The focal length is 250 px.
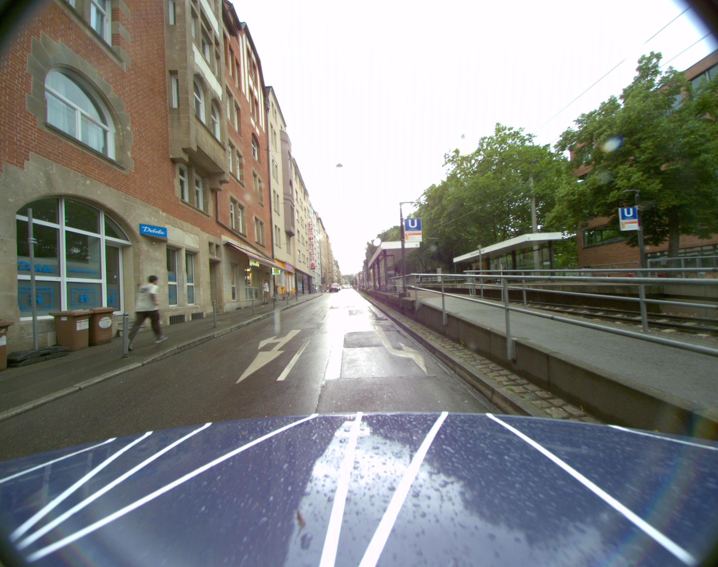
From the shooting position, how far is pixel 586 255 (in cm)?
2992

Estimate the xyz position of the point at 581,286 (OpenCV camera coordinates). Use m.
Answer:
(10.57, 0.02, 12.06)

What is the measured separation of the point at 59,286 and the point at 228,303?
7.87m

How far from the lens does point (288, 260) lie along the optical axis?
28.5 m

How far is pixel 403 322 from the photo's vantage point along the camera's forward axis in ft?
30.7

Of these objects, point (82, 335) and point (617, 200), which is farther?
point (617, 200)

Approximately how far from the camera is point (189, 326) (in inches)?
377

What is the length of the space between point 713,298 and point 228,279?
63.2 ft

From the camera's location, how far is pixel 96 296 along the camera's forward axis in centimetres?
701

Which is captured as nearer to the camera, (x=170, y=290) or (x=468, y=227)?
(x=170, y=290)

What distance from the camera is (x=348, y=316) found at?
42.2 feet

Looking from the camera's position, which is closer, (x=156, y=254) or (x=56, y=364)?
(x=56, y=364)

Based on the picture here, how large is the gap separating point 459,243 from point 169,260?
39814 mm

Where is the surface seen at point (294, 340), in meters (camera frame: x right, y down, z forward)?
(-2.03, 1.66, 7.79)

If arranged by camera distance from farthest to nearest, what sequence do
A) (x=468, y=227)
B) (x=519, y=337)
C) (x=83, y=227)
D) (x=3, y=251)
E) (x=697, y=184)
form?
(x=468, y=227), (x=697, y=184), (x=83, y=227), (x=3, y=251), (x=519, y=337)

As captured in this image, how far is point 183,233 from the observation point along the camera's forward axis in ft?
34.2

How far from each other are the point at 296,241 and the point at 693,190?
3173 centimetres

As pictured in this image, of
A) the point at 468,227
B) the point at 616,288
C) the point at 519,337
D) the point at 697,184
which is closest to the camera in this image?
the point at 519,337

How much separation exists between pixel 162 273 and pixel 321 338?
21.0 ft

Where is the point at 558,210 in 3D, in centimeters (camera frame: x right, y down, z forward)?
(1356, -520, 1728)

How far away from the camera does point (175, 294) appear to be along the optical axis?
1011 centimetres

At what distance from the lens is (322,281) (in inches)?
2444

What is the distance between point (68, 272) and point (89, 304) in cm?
95
